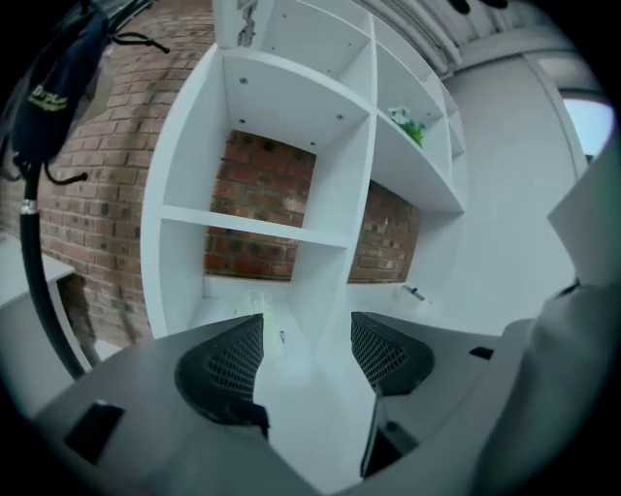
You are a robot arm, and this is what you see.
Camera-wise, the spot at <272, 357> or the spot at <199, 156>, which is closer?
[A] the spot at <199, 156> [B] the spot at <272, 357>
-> [A] the spot at <199, 156>
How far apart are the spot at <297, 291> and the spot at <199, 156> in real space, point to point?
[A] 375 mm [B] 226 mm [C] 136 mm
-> [A] 375 mm
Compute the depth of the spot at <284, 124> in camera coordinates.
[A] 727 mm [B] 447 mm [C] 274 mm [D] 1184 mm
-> [C] 274 mm
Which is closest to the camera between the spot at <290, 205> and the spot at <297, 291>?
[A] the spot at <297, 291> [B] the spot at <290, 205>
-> [A] the spot at <297, 291>
